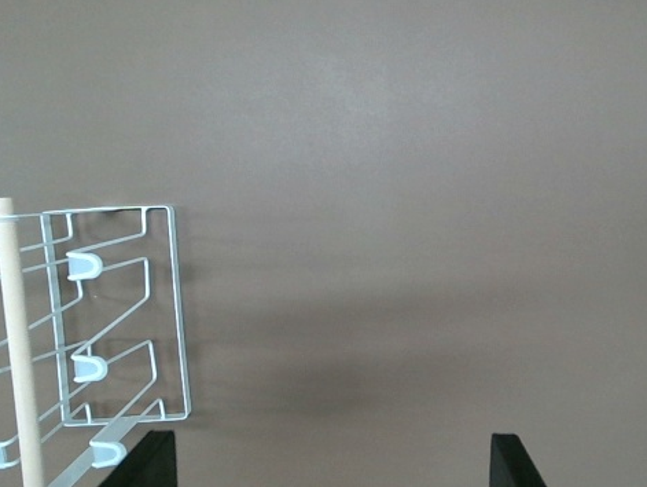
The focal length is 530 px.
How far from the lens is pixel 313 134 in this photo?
54.3 centimetres

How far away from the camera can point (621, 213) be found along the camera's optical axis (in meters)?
0.534

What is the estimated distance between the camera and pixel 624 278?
0.543 metres

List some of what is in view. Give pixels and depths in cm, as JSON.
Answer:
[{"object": "rack", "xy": [118, 317], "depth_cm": 58.5}]

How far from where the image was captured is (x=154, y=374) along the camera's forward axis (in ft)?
1.913

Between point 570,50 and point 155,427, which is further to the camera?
point 155,427

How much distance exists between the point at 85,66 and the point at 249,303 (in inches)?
11.37

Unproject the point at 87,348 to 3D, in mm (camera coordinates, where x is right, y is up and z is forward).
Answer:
(-248, -111, 583)

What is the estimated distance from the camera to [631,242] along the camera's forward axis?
0.537 metres

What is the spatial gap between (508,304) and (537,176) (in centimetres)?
13.8

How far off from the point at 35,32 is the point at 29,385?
0.356 m

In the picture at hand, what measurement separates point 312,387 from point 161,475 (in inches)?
17.46

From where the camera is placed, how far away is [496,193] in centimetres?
53.8

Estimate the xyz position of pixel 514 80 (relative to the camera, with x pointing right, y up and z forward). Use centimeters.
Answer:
(19.4, 16.5, 52.4)

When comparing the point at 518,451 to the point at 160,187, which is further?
the point at 160,187

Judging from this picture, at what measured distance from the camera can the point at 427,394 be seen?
0.571 metres

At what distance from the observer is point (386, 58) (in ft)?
1.737

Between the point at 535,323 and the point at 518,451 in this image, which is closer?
the point at 518,451
